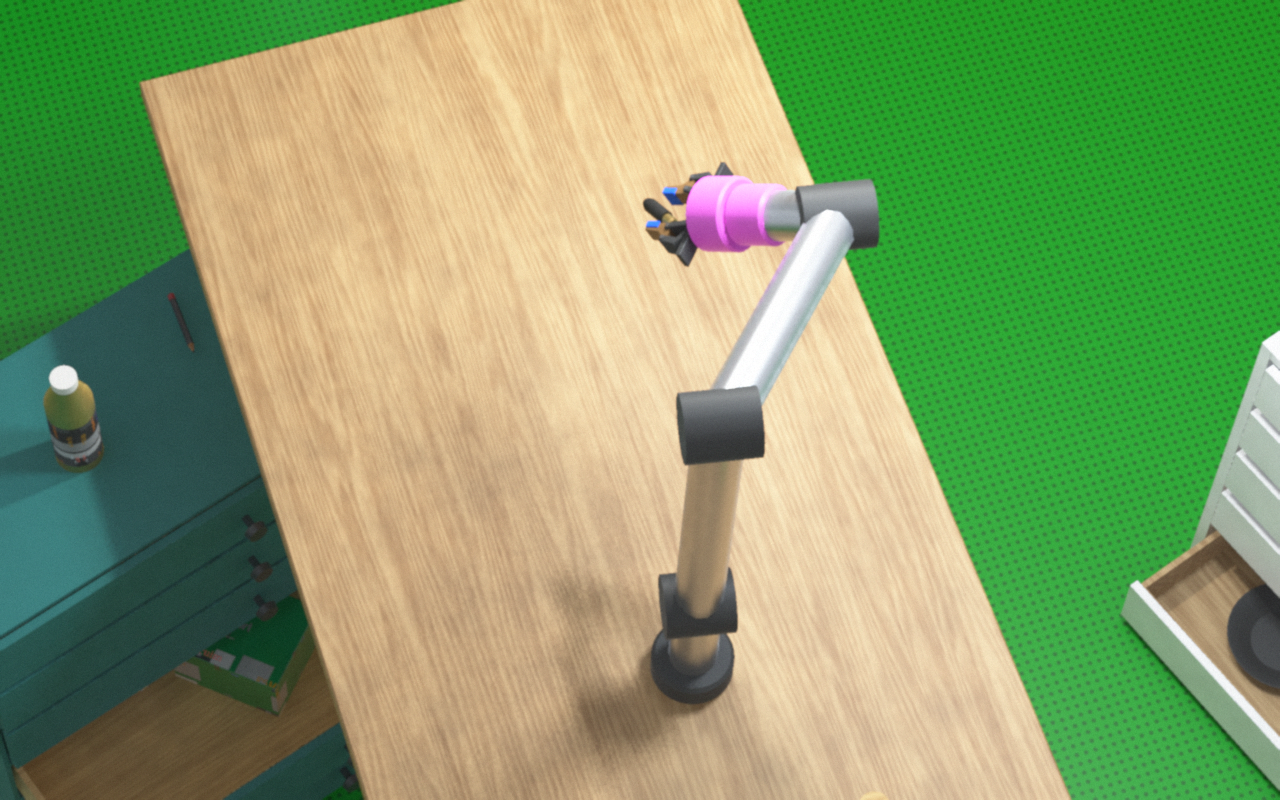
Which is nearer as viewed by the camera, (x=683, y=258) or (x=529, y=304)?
(x=683, y=258)

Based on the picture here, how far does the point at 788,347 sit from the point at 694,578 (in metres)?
0.303

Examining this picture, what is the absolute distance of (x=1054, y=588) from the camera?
4.711m

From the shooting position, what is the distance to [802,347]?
4008 mm

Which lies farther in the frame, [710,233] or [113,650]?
[113,650]

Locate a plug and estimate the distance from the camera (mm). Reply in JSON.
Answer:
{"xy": [658, 211], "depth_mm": 3661}

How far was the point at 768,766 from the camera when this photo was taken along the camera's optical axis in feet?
12.339

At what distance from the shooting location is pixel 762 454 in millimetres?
3301

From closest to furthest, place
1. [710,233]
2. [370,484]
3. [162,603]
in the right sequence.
[710,233] < [370,484] < [162,603]

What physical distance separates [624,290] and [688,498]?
2.131ft

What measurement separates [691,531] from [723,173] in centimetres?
39.4

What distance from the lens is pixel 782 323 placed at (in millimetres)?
3383

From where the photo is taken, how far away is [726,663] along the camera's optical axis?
12.397 ft

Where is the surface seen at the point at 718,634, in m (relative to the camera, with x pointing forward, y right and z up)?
(3.680, 0.079, -0.237)

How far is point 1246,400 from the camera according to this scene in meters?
4.394

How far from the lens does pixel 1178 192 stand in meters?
5.015

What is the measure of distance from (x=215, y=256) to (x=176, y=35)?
1.123 meters

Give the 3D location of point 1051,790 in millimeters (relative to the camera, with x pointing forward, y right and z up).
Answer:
(3757, 424, -403)
